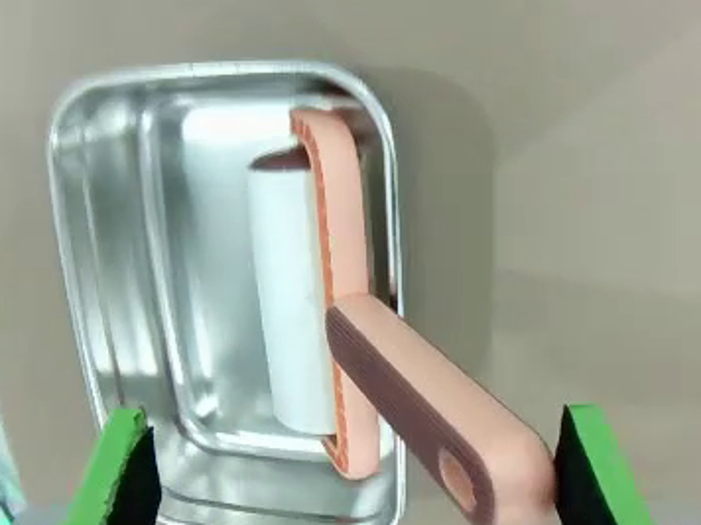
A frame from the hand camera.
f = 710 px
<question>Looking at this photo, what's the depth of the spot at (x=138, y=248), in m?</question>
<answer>Depth: 0.302 m.</answer>
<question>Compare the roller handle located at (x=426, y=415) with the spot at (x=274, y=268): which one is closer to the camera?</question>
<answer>Pretty sure it's the roller handle located at (x=426, y=415).</answer>
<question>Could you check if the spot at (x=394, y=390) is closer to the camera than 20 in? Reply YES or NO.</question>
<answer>YES</answer>
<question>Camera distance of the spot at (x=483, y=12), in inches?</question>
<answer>It's roughly 9.9 in from the lens.</answer>
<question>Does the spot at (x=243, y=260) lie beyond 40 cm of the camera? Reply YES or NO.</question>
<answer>NO</answer>
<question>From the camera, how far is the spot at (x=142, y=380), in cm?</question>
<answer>Its depth is about 30.5 cm.</answer>
